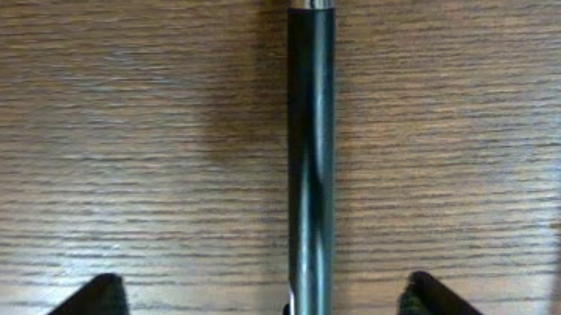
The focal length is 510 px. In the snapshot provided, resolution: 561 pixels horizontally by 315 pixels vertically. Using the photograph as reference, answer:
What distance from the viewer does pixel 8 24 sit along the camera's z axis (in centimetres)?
10.6

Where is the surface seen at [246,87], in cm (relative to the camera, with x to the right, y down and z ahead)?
(-0.7, -1.5, 10.8)

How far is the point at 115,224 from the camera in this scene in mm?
125

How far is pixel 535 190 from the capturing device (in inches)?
4.45

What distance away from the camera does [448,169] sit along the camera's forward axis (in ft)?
0.370

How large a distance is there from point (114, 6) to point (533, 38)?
8.6cm

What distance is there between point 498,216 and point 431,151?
0.023m

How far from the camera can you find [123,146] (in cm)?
11.6

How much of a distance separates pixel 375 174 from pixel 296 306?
0.036 m

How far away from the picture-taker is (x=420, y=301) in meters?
0.085

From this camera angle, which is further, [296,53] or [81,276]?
[81,276]

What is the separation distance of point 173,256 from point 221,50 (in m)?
0.054

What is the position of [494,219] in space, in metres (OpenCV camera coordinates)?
(0.049, 0.014, 0.117)

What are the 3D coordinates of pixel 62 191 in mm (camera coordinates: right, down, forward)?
(-53, 8, 122)

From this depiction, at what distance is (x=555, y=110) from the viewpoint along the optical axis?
10.6 cm

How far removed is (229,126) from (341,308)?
0.055 metres

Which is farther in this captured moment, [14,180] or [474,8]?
[14,180]

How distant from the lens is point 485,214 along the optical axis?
0.117 m

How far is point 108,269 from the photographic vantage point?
0.427 ft

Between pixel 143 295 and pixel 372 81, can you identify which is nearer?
pixel 372 81

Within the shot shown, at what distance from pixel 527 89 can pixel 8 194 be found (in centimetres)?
12.2
